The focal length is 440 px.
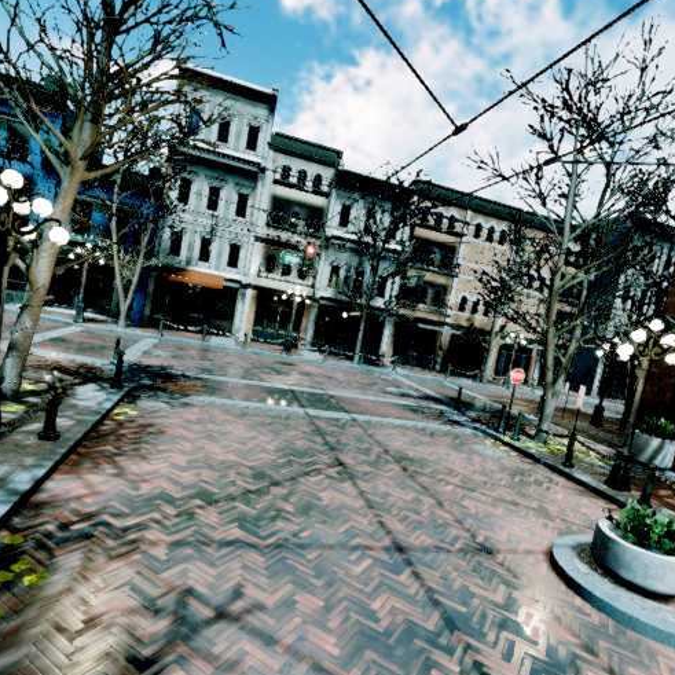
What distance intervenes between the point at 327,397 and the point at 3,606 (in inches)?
435

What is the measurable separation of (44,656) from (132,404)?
7002 millimetres

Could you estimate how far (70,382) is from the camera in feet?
33.0

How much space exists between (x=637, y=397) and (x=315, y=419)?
723 centimetres

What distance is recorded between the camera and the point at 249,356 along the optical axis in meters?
20.9

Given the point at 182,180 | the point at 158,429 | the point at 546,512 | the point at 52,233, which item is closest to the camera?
the point at 52,233

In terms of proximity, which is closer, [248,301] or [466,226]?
[248,301]

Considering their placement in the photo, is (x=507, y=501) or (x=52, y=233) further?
(x=507, y=501)

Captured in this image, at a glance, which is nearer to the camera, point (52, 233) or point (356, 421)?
point (52, 233)

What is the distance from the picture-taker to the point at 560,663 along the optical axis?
385cm

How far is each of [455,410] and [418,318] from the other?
13.8 metres

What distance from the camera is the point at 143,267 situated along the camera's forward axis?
2195 centimetres

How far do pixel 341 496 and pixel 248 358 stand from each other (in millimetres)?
14326

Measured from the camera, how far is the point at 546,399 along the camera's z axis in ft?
40.6

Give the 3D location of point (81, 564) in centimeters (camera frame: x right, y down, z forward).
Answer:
(-241, 214, 412)

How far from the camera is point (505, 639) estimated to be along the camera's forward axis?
4.04 meters

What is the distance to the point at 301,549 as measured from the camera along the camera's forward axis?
16.5ft

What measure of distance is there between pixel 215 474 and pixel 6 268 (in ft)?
13.4

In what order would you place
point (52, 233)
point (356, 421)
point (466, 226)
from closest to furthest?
point (52, 233)
point (356, 421)
point (466, 226)

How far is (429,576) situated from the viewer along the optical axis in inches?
193

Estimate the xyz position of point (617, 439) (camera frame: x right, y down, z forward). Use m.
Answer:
(10.17, 3.70, 15.55)

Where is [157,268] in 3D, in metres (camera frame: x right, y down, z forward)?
(-10.07, -3.81, 25.08)

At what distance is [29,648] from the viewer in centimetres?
313
